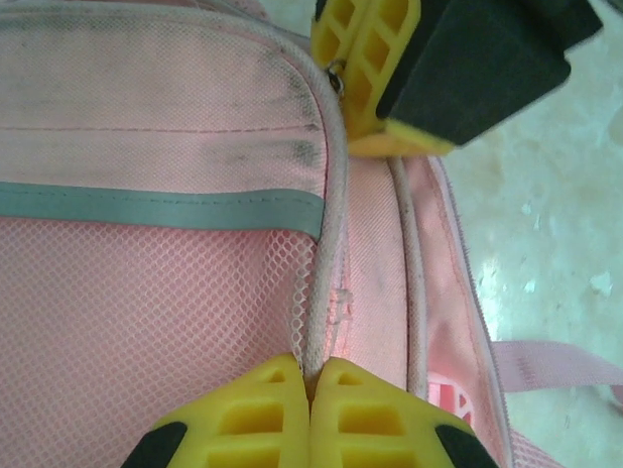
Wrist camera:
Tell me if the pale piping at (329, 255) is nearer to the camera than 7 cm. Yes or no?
no

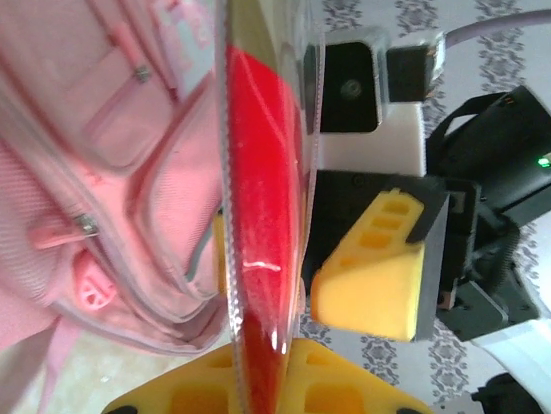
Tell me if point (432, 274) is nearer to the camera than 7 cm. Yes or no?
no

